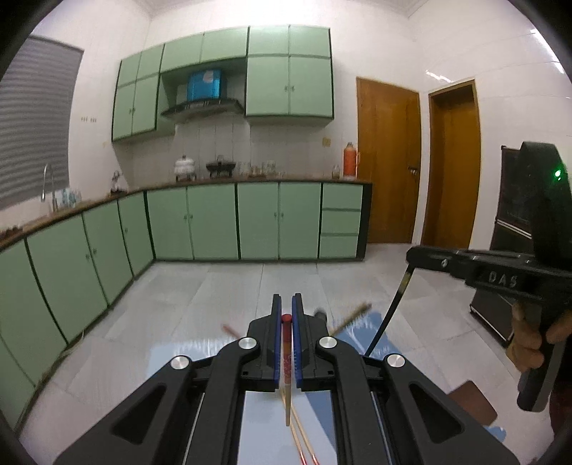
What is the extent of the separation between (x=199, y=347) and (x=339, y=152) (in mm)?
2292

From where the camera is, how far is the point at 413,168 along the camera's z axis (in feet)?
7.45

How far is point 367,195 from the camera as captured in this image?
6.009 ft

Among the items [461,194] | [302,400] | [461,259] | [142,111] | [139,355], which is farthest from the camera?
[461,194]

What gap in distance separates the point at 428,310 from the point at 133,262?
2.41 metres

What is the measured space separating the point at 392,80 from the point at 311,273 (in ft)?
8.08

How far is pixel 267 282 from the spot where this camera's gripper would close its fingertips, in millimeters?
1636

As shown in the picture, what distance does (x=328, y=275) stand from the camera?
1829 mm

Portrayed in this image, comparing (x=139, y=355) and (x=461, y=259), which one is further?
(x=139, y=355)

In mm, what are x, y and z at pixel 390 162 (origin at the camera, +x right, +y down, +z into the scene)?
(1219, -948, 2246)

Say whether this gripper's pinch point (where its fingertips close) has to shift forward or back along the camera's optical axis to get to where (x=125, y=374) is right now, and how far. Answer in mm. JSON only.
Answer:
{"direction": "forward", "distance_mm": 614}

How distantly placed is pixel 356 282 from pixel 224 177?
150.0cm

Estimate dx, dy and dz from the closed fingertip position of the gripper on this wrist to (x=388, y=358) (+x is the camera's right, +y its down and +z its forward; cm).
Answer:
(3.6, 0.6, -6.7)

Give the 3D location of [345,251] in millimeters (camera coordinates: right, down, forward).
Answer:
(553, 76, 2013)

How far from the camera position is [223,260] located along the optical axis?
206.6 centimetres

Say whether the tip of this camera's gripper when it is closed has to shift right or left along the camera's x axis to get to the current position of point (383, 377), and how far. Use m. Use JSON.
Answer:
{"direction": "right", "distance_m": 0.034}

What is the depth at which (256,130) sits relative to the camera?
6.882 ft

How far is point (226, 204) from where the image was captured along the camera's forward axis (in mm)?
1830

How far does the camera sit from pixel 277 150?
2.18 metres

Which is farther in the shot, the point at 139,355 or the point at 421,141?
the point at 421,141

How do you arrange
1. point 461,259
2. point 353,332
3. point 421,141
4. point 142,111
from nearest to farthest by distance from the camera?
point 461,259, point 353,332, point 142,111, point 421,141

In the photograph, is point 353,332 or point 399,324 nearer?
point 353,332

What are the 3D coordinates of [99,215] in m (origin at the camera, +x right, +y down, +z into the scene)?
(-1.321, -0.195, 1.119)

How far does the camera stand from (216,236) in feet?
6.33

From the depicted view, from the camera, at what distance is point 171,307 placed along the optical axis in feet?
4.41

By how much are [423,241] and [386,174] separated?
1.00 meters

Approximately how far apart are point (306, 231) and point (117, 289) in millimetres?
1679
